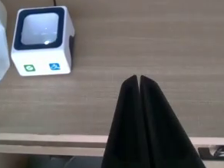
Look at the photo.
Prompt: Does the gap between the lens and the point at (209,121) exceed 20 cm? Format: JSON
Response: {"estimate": true}

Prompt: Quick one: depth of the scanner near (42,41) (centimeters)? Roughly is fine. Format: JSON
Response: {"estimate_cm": 44}

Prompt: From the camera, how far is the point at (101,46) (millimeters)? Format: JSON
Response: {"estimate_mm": 501}

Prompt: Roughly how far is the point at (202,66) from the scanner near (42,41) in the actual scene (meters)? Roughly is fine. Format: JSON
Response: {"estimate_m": 0.29}

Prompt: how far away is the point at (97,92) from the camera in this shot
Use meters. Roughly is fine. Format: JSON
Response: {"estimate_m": 0.44}

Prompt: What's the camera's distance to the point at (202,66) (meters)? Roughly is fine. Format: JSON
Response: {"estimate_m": 0.46}

